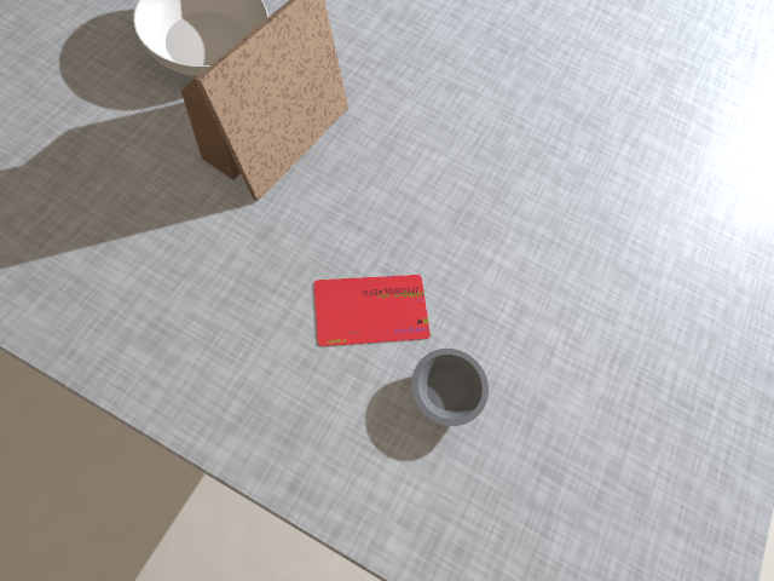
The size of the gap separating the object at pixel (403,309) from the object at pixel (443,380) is 20 millimetres.
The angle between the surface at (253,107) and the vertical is 17°.
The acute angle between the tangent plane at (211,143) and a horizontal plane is 90°.
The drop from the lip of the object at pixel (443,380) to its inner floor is 14 millimetres.
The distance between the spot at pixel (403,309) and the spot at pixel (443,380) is 63 millimetres.
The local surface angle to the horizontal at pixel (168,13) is 36°.
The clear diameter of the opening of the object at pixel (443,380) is 47 millimetres.
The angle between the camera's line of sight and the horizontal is 66°.
